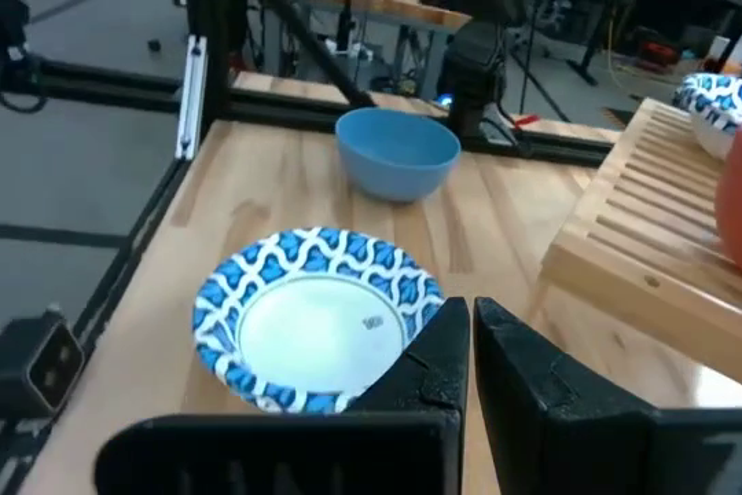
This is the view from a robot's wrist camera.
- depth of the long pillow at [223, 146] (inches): not found
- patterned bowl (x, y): [318, 315]
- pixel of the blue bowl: [397, 149]
